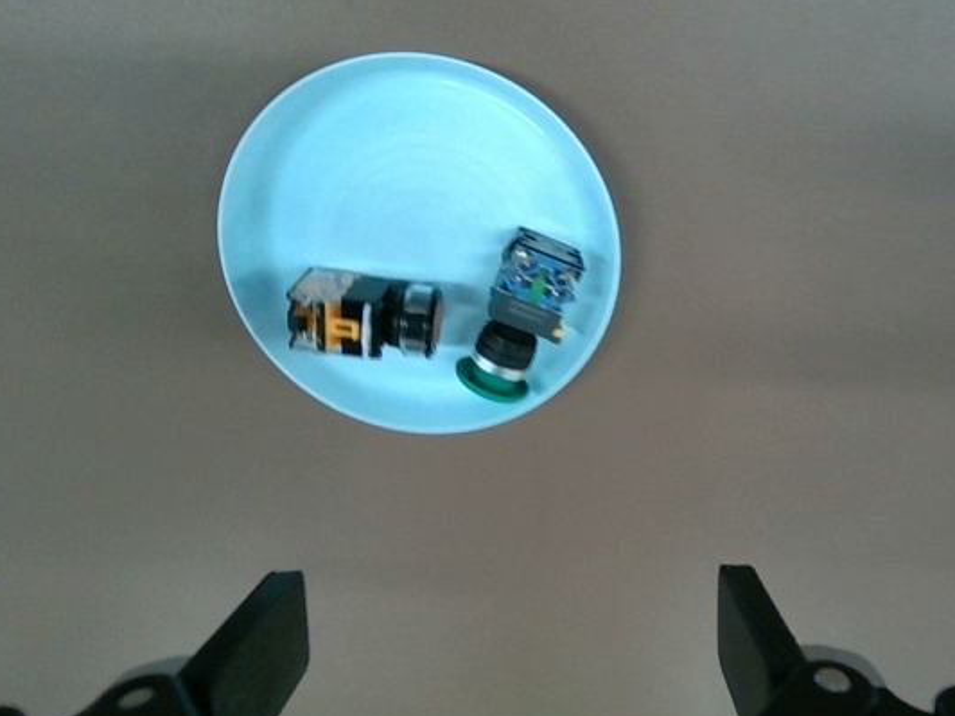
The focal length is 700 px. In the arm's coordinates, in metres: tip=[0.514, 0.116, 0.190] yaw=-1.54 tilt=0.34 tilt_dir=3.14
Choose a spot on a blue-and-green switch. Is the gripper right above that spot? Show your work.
Blue-and-green switch: at (525, 311)
Spot straight below the gripper: (539, 298)
Error right in the image ≈ -0.007 m
Error up in the image ≈ -0.006 m
Image right, in the arm's axes = (cos(yaw), sin(yaw)) = (cos(-1.54), sin(-1.54)) = (0.031, -1.000)
Image up, in the arm's axes = (-sin(yaw), cos(yaw)) = (1.000, 0.031)
Move = error right × image right + error up × image up = -0.007 × (0.031, -1.000) + (-0.006) × (1.000, 0.031) = (-0.006, 0.007) m
Target = tip + move = (0.514, 0.116) + (-0.006, 0.007) = (0.508, 0.123) m
Length of the move = √((-0.006)² + 0.007²) = 0.009 m
Lined up (within 0.02 m)? 0.009 < 0.02, so yes
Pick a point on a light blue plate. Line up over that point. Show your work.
Light blue plate: at (395, 169)
Spot straight below the gripper: (539, 298)
Error right in the image ≈ -0.066 m
Error up in the image ≈ 0.054 m
Image right, in the arm's axes = (cos(yaw), sin(yaw)) = (cos(-1.54), sin(-1.54)) = (0.031, -1.000)
Image up, in the arm's axes = (-sin(yaw), cos(yaw)) = (1.000, 0.031)
Move = error right × image right + error up × image up = -0.066 × (0.031, -1.000) + 0.054 × (1.000, 0.031) = (0.052, 0.068) m
Target = tip + move = (0.514, 0.116) + (0.052, 0.068) = (0.566, 0.184) m
Length of the move = √(0.052² + 0.068²) = 0.086 m
Lined up to begin with (within 0.02 m)? 0.086 ≥ 0.02, so no
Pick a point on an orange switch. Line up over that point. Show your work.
Orange switch: at (361, 318)
Spot straight below the gripper: (539, 298)
Error right in the image ≈ -0.081 m
Error up in the image ≈ -0.005 m
Image right, in the arm's axes = (cos(yaw), sin(yaw)) = (cos(-1.54), sin(-1.54)) = (0.031, -1.000)
Image up, in the arm's axes = (-sin(yaw), cos(yaw)) = (1.000, 0.031)
Move = error right × image right + error up × image up = -0.081 × (0.031, -1.000) + (-0.005) × (1.000, 0.031) = (-0.008, 0.081) m
Target = tip + move = (0.514, 0.116) + (-0.008, 0.081) = (0.506, 0.197) m
Length of the move = √((-0.008)² + 0.081²) = 0.081 m
Lined up to begin with (within 0.02 m)? 0.081 ≥ 0.02, so no
